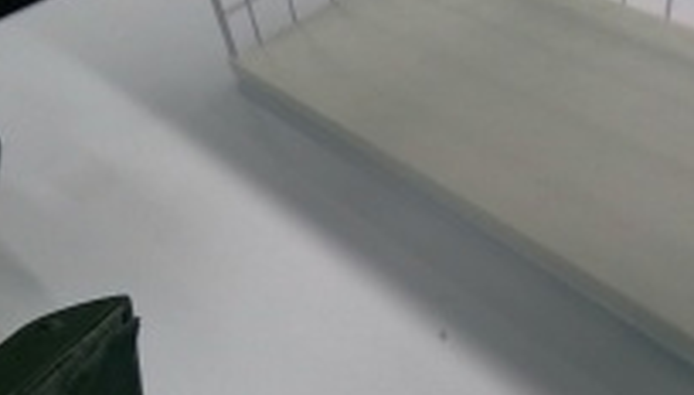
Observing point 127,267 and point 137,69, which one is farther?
point 137,69

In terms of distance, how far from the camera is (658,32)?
0.344m

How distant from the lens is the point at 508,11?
380mm

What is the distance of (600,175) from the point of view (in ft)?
0.925

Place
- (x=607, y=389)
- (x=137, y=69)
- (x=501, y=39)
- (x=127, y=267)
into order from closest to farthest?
(x=607, y=389), (x=127, y=267), (x=501, y=39), (x=137, y=69)

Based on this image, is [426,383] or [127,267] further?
[127,267]

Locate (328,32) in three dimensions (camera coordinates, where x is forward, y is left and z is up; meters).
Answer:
(0.395, 0.008, 0.084)

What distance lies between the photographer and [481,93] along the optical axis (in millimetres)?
333

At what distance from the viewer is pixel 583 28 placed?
1.170 feet

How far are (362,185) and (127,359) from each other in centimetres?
24.3

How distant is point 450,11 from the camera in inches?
15.32

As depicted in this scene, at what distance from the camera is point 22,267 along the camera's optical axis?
32.6 cm

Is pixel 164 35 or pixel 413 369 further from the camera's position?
pixel 164 35

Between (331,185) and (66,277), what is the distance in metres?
0.117

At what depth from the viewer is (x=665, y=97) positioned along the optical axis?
30.9cm

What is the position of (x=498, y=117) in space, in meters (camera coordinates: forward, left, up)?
(0.319, -0.066, 0.034)

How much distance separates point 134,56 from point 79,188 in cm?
11.1

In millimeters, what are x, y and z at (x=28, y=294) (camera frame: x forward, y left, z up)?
(314, 130, -41)

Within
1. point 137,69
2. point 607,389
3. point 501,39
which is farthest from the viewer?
point 137,69

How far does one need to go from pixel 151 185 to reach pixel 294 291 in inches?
4.02

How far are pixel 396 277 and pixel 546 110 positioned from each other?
10.1 cm

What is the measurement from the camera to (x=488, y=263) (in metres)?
0.279
